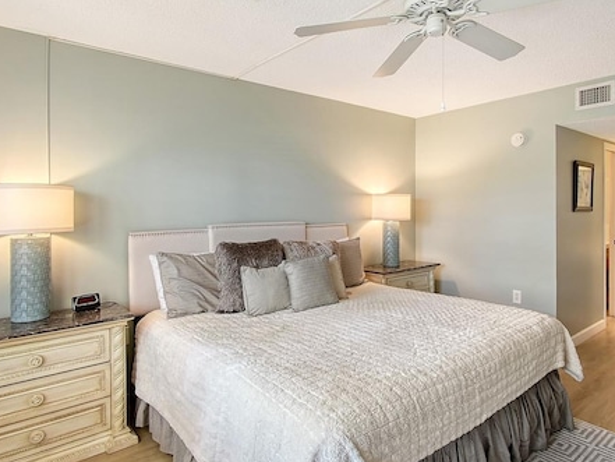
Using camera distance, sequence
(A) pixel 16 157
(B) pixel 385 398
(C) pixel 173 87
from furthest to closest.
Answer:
1. (C) pixel 173 87
2. (A) pixel 16 157
3. (B) pixel 385 398

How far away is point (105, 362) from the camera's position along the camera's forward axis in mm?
2520

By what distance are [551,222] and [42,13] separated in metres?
4.11

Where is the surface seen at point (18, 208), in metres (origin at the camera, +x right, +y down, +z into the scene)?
(-1.52, -0.13, 2.29)

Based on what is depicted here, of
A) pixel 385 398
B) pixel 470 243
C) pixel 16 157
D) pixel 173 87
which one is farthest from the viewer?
pixel 470 243

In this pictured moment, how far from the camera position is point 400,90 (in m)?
3.63

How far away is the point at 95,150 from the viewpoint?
2.85 m

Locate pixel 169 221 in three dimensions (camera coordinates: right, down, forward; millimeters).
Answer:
(-1025, -82, 3163)

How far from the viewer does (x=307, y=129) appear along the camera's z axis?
3.86m

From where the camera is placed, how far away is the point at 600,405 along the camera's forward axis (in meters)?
2.80

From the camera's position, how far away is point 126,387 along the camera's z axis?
2.60 m

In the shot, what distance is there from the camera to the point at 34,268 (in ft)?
8.01

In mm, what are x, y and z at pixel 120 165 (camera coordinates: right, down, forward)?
(-1298, -468, 2952)

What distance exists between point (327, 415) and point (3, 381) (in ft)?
5.97

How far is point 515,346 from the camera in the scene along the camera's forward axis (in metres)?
2.08

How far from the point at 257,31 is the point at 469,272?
10.6 ft

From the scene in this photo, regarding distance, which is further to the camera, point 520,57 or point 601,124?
point 601,124

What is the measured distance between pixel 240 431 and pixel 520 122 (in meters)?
3.64

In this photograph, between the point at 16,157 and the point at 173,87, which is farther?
the point at 173,87

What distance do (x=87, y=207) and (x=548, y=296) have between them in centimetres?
387

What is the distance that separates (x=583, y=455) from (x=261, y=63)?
324cm

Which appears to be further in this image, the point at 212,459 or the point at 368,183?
the point at 368,183

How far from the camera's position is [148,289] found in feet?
9.81
